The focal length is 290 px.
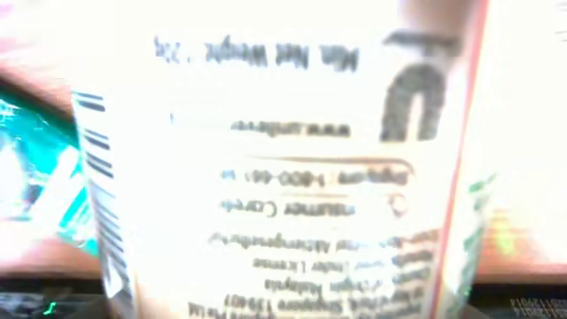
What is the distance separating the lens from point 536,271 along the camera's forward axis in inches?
9.06

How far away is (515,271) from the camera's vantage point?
234 millimetres

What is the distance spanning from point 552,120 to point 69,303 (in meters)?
0.454

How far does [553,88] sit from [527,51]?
0.078ft

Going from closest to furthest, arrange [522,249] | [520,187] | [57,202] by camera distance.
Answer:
[520,187]
[57,202]
[522,249]

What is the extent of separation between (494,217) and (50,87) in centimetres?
26.7

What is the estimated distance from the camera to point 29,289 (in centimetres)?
34.9

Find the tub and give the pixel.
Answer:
(292,159)

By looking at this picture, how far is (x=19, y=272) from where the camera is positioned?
1.142ft

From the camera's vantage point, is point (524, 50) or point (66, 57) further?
point (66, 57)

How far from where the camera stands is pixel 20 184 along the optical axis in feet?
0.586

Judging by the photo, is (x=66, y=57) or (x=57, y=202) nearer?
(x=66, y=57)

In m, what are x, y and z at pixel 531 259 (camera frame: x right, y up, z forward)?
(0.191, -0.077, 0.217)

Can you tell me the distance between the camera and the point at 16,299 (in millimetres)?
341

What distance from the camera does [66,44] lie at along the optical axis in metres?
0.124

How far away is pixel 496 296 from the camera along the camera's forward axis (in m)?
0.255

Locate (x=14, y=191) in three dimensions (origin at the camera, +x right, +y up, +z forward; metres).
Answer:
(-0.172, -0.022, 0.184)
